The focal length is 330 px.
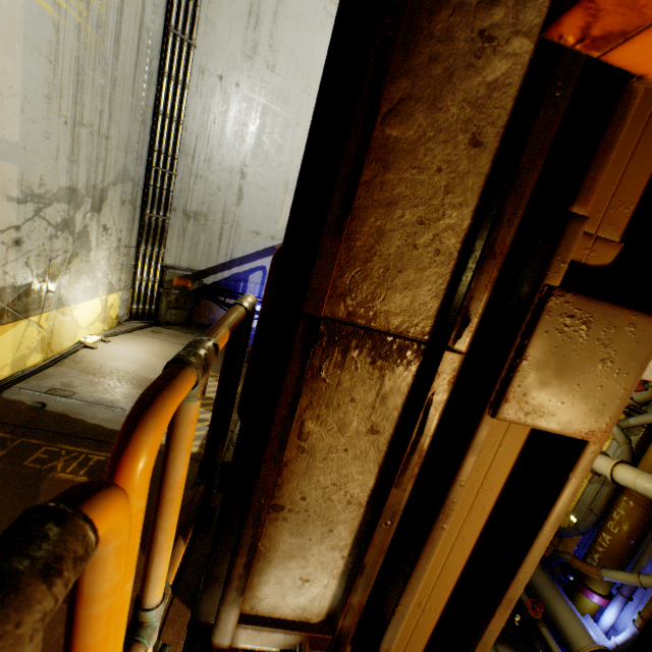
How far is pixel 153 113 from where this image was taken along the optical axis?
383 centimetres

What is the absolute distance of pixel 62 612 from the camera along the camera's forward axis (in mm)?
1353

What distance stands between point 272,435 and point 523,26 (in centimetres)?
142

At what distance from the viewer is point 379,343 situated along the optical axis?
112cm

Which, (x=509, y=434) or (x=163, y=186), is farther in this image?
(x=163, y=186)

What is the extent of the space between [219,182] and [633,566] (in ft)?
40.7

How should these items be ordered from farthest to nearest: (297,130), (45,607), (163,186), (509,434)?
1. (297,130)
2. (163,186)
3. (509,434)
4. (45,607)

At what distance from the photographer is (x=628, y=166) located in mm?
1098

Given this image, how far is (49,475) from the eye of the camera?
193 cm

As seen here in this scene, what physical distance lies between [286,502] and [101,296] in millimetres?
3570

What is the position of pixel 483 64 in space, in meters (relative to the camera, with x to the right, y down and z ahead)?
(0.44, -0.73, 0.92)

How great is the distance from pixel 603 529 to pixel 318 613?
10.9 meters

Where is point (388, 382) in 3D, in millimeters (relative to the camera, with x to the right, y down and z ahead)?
(223, 201, 1160)

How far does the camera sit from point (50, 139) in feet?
8.25

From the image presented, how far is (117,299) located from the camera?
4.07 m

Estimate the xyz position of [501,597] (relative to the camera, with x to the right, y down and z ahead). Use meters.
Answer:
(0.74, 1.15, 1.38)

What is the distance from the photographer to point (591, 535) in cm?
923

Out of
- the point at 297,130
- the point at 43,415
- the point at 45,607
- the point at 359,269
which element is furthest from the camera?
the point at 297,130

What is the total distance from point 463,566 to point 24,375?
341cm

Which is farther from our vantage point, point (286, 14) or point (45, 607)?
point (286, 14)

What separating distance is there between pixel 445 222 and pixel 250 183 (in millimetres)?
4442

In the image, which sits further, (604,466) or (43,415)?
(604,466)

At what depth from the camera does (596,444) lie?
3.90ft
